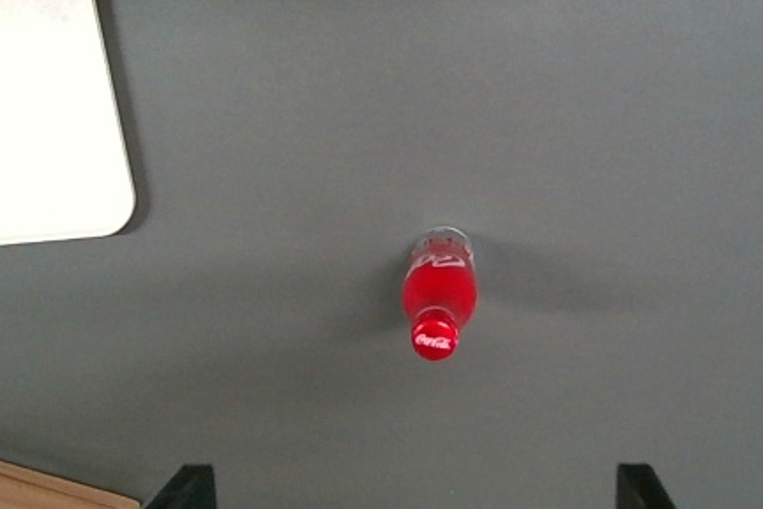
how far do I still have to push forward to be even with the bottle
Answer in a sentence.
Measured along the approach axis, the fingertips are short of the bottle by 28.3 centimeters.
